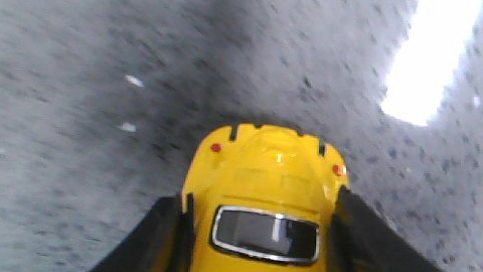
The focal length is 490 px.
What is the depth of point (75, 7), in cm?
16.3
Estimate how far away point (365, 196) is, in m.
0.164
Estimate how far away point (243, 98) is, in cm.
16.3
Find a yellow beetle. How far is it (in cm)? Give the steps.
Pixel: (264, 184)
Opposite edges: (193, 248), (326, 265)
Apparent span = sqrt((326 - 193)^2 + (265 - 248)^2) = 134 px
Real span ≈ 3.1 cm
Distance from the camera = focal length * real span / apparent span = 490 * 3.1 / 134 = 11.3 cm
